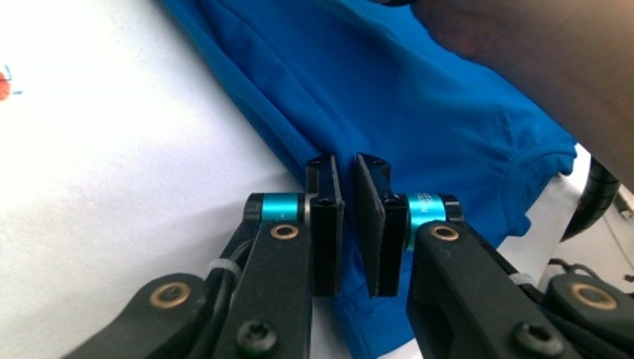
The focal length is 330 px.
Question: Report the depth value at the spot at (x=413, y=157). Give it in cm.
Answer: About 15.8 cm

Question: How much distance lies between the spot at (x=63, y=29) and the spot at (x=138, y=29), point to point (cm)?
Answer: About 2.1 cm

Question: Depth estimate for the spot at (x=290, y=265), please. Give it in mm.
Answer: About 62 mm

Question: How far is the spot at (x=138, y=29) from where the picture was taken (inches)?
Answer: About 4.4 in

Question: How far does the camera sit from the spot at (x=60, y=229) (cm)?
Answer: About 7.6 cm

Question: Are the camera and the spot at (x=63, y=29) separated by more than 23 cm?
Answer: No

